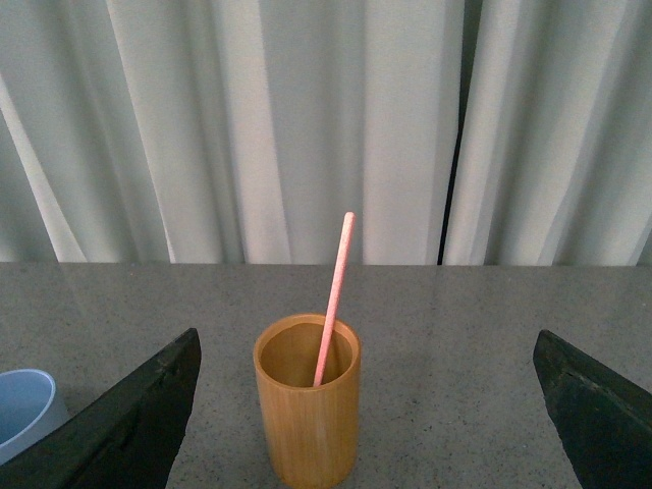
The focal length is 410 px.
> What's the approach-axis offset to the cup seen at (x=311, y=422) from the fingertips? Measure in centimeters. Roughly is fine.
About 11 centimetres
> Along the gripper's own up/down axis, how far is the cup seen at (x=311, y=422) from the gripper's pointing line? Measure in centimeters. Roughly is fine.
Down by 18 centimetres
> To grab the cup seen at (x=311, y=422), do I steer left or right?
Left
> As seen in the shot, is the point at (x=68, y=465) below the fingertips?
Yes
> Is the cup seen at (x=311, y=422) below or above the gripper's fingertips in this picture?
Below
